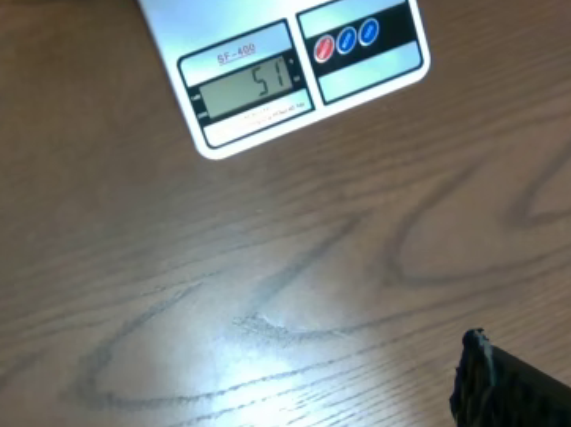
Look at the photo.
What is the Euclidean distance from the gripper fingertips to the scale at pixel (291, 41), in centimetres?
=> 23.3
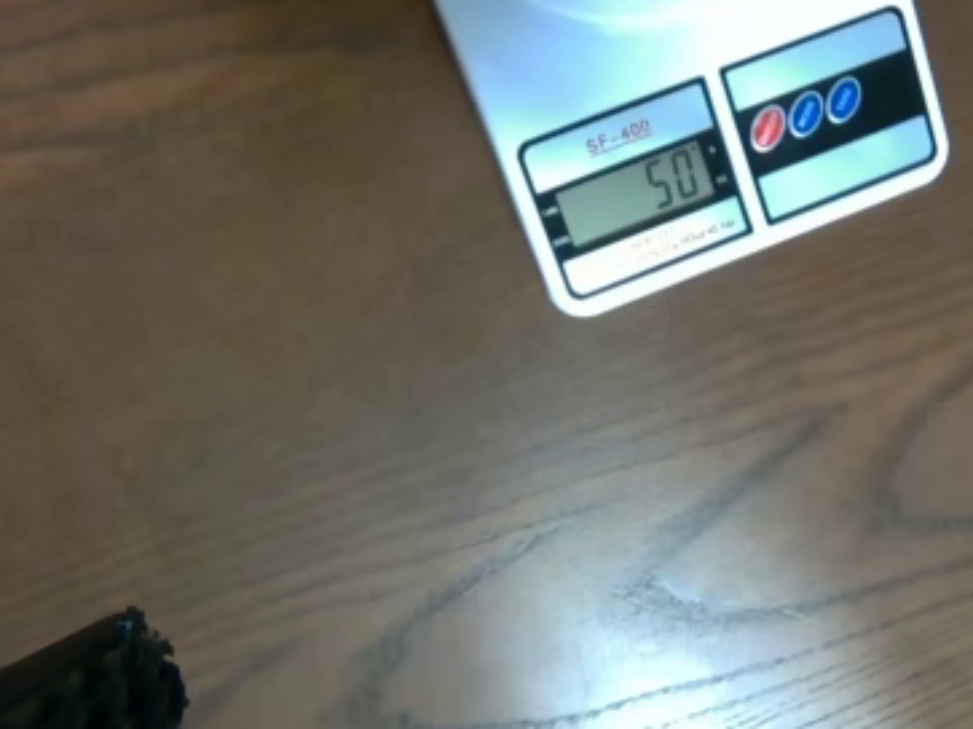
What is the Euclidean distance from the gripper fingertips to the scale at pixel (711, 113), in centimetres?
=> 23.3
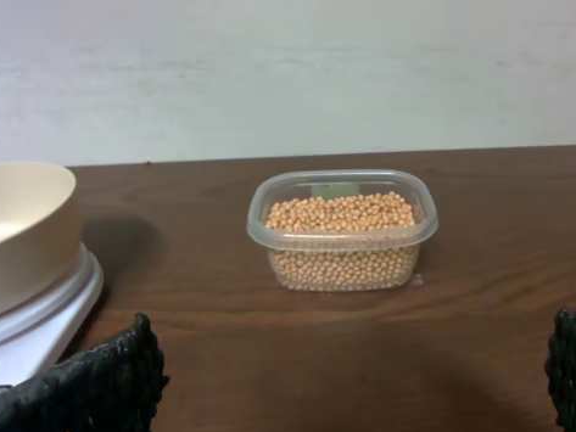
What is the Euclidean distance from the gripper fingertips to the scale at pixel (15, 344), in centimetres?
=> 30.2
